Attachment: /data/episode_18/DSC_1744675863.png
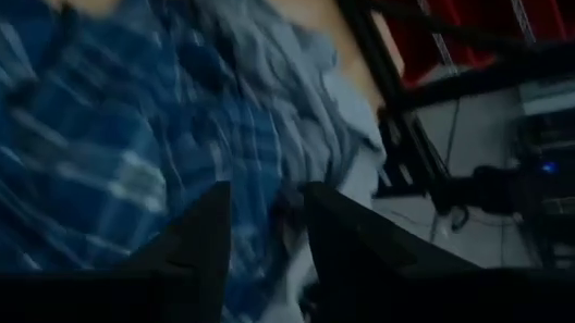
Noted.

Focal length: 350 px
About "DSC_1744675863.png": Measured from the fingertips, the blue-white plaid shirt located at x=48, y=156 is 0.127 meters away.
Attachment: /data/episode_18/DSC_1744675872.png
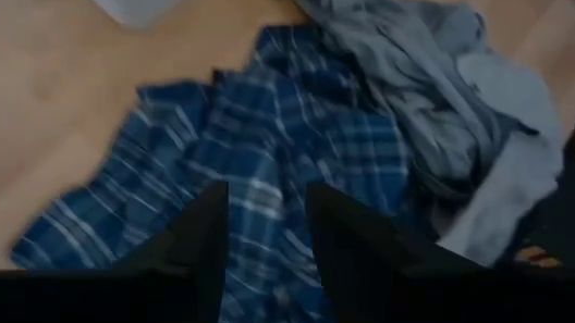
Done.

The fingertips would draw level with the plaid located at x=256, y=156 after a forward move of 0.164 meters.
